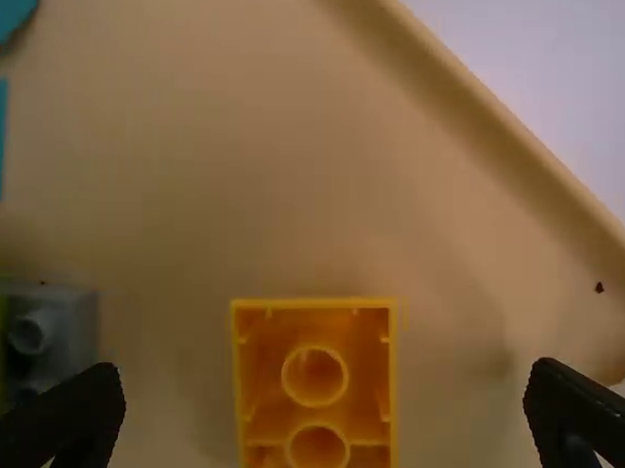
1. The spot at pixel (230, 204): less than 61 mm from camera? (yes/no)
No
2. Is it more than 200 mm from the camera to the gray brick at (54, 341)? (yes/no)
No
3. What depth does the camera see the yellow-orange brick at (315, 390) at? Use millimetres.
90 mm
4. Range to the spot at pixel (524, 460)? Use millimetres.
108 mm
